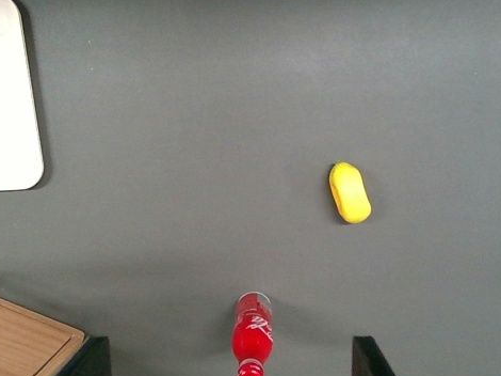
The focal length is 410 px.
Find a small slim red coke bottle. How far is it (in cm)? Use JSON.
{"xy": [253, 339], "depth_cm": 50.4}
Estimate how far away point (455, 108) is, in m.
0.573
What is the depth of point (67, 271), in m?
0.618
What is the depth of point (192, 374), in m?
0.648
